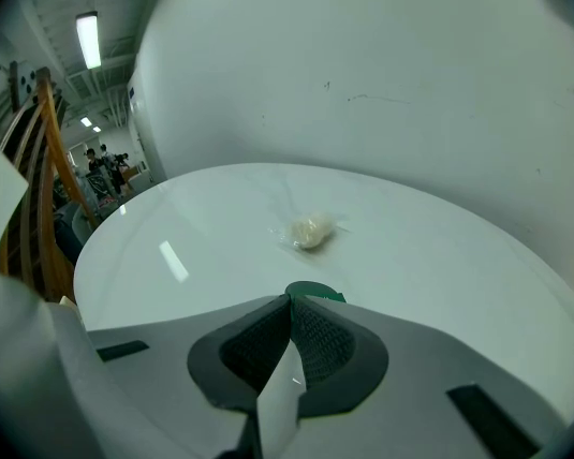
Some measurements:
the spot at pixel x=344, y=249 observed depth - 20.5 cm
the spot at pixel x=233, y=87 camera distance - 48.2 cm
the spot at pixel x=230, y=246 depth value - 23.1 cm
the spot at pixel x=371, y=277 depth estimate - 16.9 cm
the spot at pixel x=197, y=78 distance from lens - 57.8 cm
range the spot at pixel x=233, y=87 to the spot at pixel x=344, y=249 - 70.0 cm
